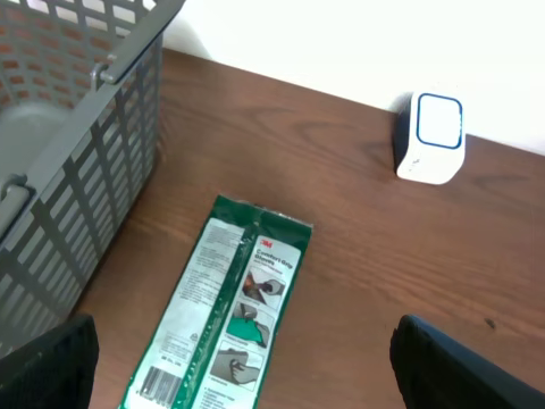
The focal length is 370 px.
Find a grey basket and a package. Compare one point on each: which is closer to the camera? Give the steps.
Grey basket: at (18, 78), depth: about 49.3 cm
Package: at (206, 359), depth: about 40.9 cm
Compare the depths: 40.9 < 49.3
Closer to the camera: package
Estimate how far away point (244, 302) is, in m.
0.445
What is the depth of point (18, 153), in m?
0.499
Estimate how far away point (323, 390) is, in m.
0.420
